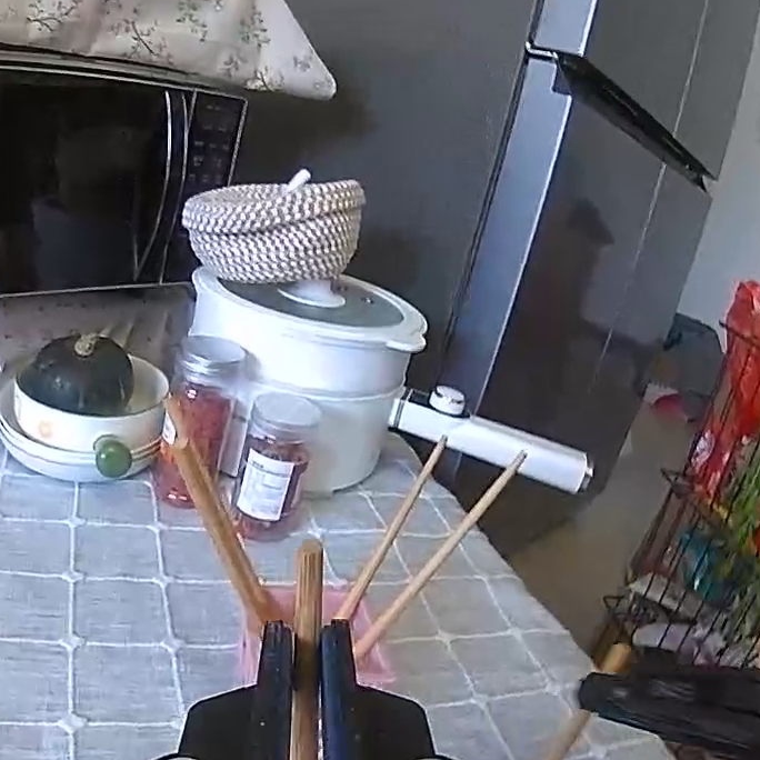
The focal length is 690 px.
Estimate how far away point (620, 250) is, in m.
0.929
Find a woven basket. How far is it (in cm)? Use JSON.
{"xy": [276, 229], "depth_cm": 58.2}
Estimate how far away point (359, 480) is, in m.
0.701
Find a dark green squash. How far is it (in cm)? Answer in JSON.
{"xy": [87, 405], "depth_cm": 58.6}
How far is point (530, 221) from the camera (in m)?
0.710
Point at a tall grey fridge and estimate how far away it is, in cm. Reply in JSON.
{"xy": [546, 116], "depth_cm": 66.2}
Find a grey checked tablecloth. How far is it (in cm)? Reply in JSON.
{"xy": [46, 627], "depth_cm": 44.5}
